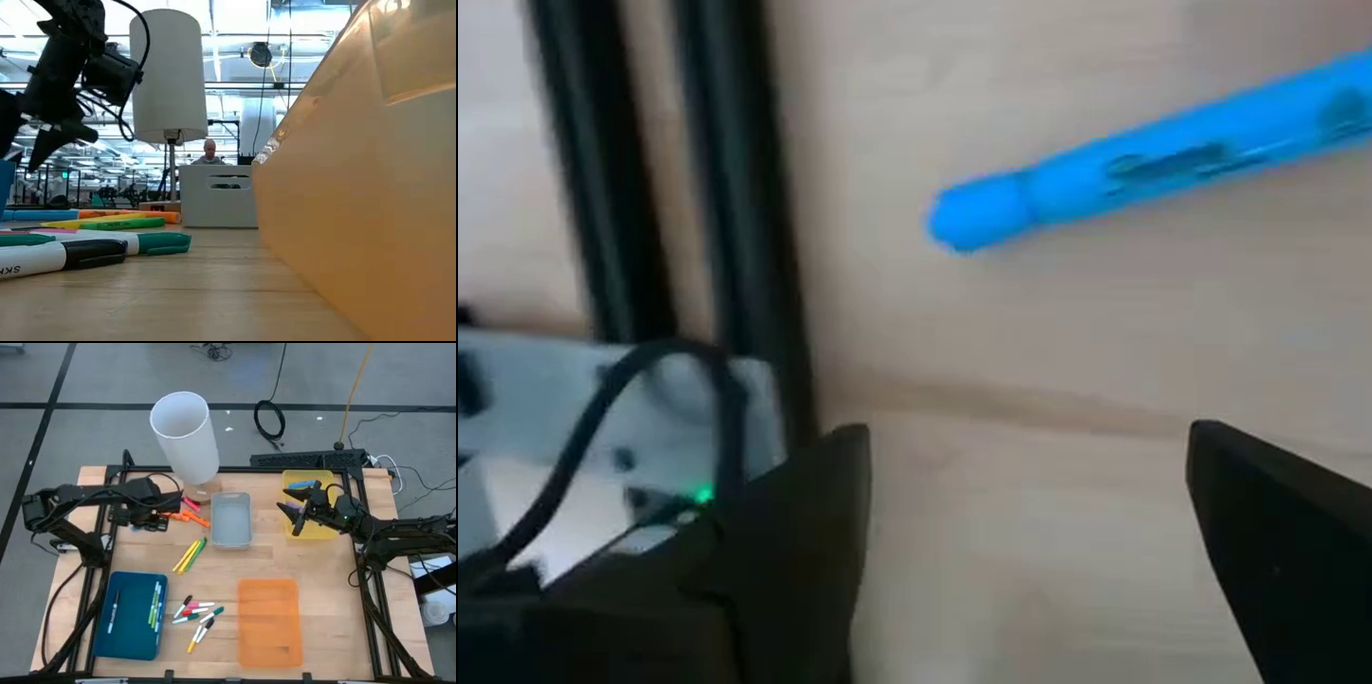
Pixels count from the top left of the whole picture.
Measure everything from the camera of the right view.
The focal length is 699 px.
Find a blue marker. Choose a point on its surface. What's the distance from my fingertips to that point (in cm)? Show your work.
Where the fingertips would meet: pixel (1022, 446), depth ≈ 11.0 cm
Blue marker: pixel (1211, 130), depth ≈ 14.7 cm
Forward = object depth − fingertip depth = 14.7 − 11.0 = 3.7 cm
Right of the fingertips ≈ 4.4 cm
Down from the fingertips ≈ -6.0 cm
Total distance = √(forward² + right² + down²) = √(3.7² + 4.4² + (-6.0)²) = 8.3 cm
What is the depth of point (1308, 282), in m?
0.164
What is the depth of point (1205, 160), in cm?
14.9
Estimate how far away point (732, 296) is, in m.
0.213
